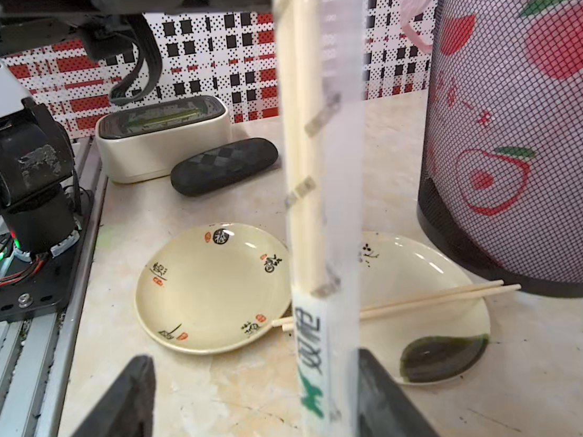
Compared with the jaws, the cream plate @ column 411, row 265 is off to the right.
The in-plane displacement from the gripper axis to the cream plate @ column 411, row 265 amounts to 6.2 inches right and 5.3 inches down.
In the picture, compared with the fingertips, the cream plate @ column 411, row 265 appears higher.
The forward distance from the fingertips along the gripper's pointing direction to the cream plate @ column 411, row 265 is 8.4 inches.
